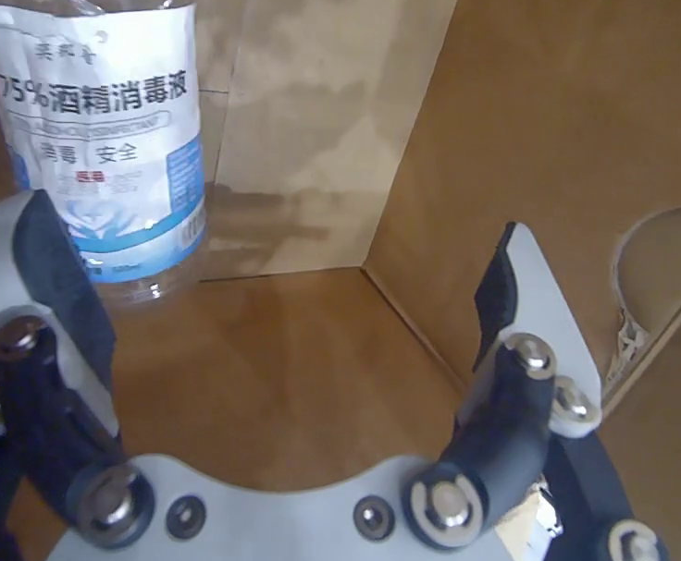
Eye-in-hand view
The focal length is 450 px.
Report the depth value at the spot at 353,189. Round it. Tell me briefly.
Roughly 10 in from the viewpoint.

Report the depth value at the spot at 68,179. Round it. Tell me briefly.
Roughly 5 in from the viewpoint.

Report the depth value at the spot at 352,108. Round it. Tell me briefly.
Roughly 9 in from the viewpoint.

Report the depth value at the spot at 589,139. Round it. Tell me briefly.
Roughly 7 in from the viewpoint.

